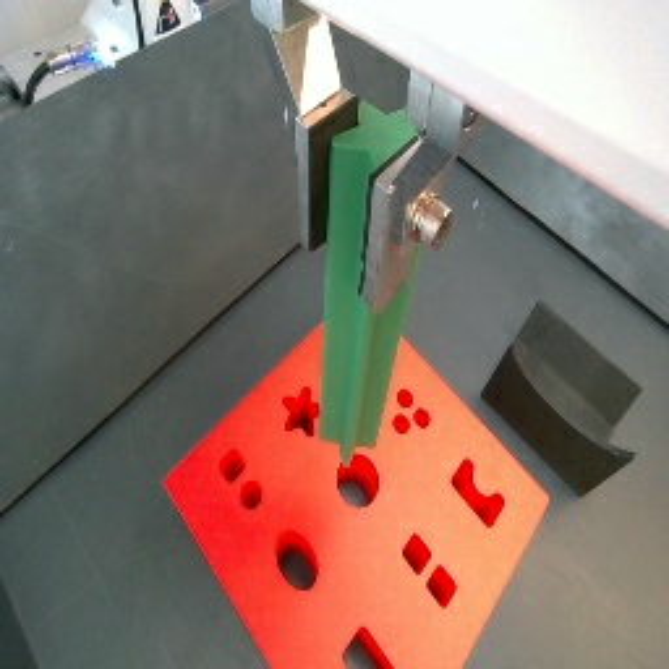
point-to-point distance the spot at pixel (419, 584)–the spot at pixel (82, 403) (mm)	323
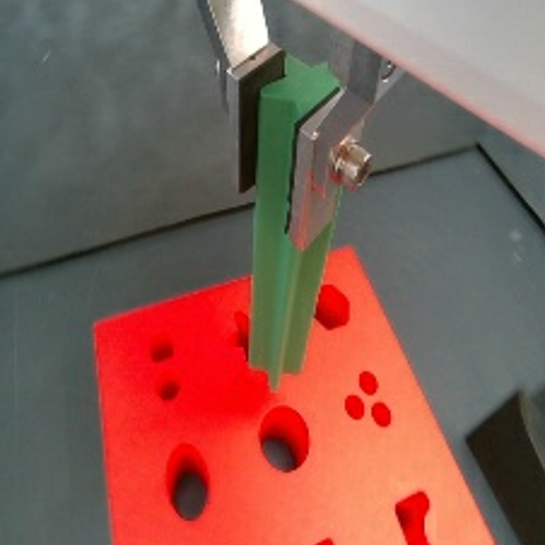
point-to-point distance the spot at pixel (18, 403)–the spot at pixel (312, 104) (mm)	306
